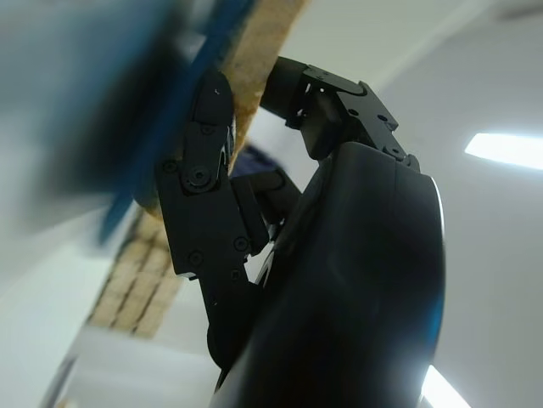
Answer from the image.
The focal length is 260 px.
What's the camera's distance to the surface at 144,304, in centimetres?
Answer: About 304.2 centimetres
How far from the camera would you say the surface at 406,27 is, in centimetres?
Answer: About 19.9 centimetres
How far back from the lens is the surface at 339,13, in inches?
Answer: About 7.9 inches
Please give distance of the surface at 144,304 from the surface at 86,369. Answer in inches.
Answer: About 37.9 inches
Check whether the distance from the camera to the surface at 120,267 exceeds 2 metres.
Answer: Yes
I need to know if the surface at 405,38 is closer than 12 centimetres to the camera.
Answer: No
